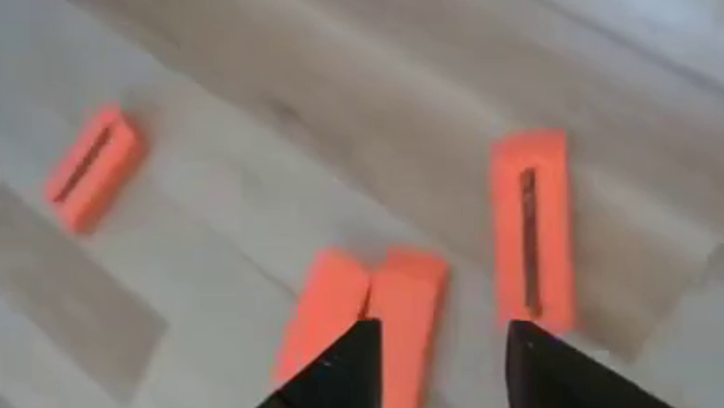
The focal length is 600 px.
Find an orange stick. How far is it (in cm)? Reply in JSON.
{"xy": [528, 156], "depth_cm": 17.1}
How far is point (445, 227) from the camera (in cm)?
19.0
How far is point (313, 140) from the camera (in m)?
0.205
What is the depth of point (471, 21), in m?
0.182
